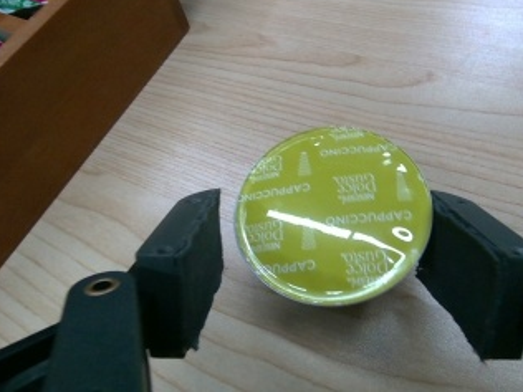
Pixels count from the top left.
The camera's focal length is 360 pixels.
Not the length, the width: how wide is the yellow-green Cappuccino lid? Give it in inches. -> 1.8
